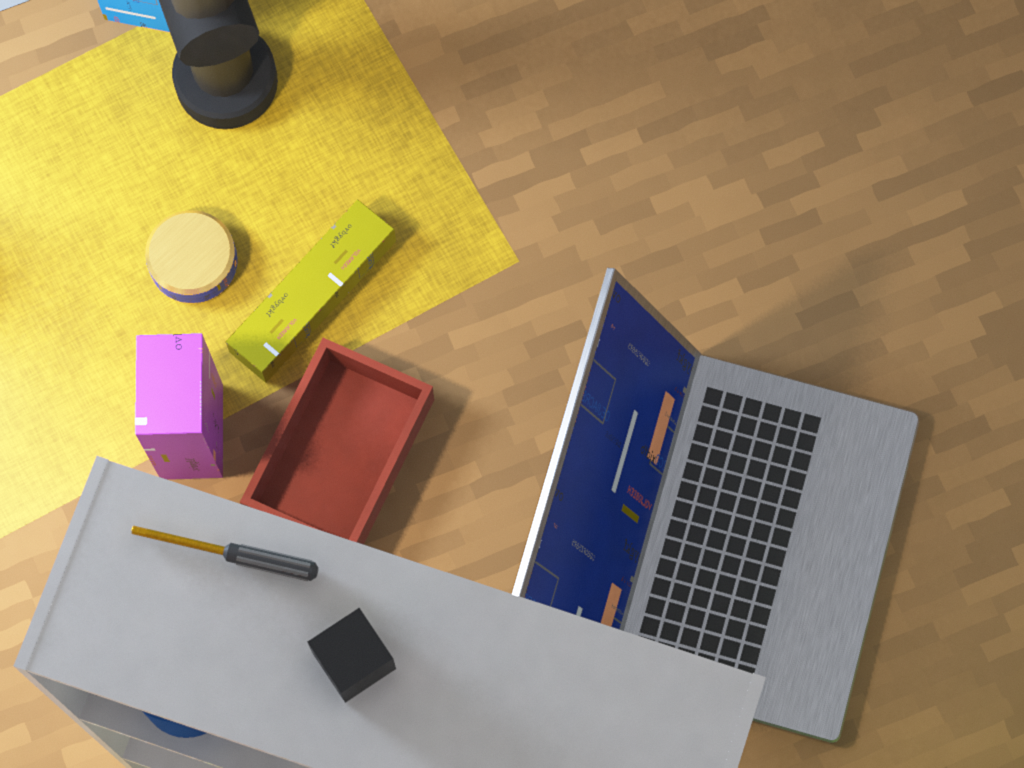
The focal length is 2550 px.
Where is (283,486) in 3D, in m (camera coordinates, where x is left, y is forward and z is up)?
(0.214, 2.387, -0.096)

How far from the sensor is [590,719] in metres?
1.680

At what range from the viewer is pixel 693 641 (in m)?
2.335

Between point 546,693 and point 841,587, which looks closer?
point 546,693

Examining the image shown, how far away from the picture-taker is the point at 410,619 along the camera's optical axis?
5.573ft

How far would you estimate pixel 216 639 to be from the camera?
1.695 meters

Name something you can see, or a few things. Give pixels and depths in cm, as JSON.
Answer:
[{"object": "screwdriver", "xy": [243, 555], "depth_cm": 169.7}, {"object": "tray", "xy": [340, 443], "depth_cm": 239.8}]

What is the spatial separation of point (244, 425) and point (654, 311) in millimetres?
406

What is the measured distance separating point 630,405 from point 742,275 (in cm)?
22.2

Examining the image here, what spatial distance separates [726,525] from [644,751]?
2.327 ft

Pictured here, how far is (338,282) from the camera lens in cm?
240.7

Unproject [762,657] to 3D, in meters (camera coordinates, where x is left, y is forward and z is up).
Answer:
(-0.229, 2.332, -0.250)

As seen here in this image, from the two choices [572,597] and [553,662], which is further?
[572,597]

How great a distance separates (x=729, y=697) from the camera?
5.523ft

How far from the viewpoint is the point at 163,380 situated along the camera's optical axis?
2.248 m

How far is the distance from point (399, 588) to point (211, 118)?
881 mm

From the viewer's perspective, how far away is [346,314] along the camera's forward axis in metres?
2.437

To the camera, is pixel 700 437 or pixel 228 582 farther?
pixel 700 437
